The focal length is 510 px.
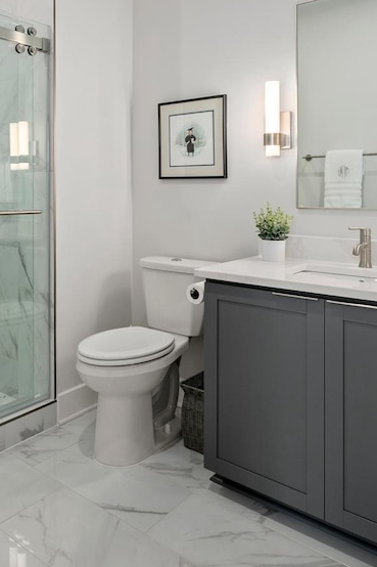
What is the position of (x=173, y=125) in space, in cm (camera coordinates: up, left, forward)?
(84, 8, 263)

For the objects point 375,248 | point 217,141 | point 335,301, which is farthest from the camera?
point 217,141

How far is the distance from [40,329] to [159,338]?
0.61 meters

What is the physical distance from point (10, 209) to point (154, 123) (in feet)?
3.11

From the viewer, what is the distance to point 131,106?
2800mm

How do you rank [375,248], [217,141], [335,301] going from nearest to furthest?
[335,301], [375,248], [217,141]

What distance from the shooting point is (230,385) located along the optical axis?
1.99m

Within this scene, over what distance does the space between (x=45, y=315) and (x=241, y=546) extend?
1.31m

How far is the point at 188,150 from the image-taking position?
8.48ft

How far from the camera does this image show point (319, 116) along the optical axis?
7.15ft

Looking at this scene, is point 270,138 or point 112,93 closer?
point 270,138

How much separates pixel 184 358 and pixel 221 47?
157cm

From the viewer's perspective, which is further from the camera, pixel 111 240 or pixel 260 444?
pixel 111 240

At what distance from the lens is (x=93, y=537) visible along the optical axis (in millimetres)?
1806

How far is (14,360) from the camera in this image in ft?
7.96

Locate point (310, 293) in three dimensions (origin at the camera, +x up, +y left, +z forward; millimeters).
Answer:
(-24, -397, 1749)

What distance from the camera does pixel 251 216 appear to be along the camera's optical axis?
2444 millimetres

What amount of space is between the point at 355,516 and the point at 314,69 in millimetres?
1689

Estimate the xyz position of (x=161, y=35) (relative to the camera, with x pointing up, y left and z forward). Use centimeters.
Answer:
(134, 14, 263)

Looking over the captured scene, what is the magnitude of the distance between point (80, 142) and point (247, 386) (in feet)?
4.75

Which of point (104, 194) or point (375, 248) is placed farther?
point (104, 194)

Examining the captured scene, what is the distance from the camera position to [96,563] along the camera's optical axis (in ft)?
5.55

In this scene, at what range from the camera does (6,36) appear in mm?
2119
